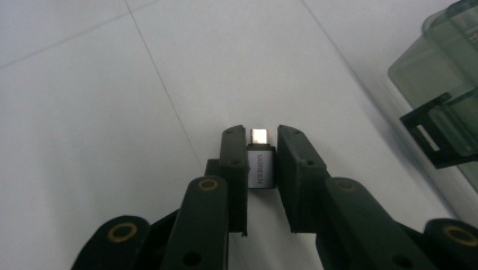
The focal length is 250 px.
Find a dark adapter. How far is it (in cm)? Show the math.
Location: (260, 152)
Edges: (261, 129), (261, 188)
Apparent size = 188 - 129 = 59 px
Physical size: about 2.3 cm
Depth = focal length * physical size / apparent size = 250 * 2.3 / 59 = 9.7 cm
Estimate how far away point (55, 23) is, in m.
0.14
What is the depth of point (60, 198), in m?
0.12
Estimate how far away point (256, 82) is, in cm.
12.8
